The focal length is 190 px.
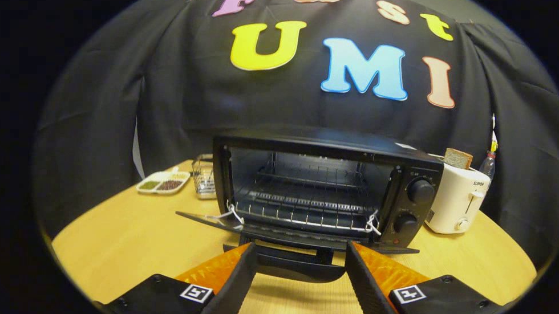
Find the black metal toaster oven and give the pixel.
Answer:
[330, 184]

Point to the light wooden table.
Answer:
(125, 244)

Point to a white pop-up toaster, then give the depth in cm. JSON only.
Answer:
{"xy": [458, 204], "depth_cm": 22.5}

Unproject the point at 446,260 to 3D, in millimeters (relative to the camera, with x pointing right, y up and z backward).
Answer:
(283, -198, -171)

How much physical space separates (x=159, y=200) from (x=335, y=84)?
0.711 metres

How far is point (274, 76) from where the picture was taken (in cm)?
66.6

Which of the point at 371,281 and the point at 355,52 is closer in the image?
the point at 371,281

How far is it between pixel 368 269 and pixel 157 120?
907mm

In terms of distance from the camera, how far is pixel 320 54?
62.3cm

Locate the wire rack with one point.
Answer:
(302, 204)

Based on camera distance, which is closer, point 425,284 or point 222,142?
point 425,284

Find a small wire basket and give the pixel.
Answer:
(203,178)

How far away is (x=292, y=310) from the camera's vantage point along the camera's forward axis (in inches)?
5.65

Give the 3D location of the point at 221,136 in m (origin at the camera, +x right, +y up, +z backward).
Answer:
(-0.083, 0.035, -0.259)

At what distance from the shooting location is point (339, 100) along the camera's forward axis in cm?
64.3

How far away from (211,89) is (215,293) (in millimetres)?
797

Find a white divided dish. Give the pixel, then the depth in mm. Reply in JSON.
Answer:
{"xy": [163, 183], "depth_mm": 474}

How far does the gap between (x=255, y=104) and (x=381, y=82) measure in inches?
19.65

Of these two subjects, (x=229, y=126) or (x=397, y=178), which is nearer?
(x=397, y=178)

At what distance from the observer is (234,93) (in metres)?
0.698

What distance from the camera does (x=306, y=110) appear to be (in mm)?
672

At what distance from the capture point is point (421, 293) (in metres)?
0.042

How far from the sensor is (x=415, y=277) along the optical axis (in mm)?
62
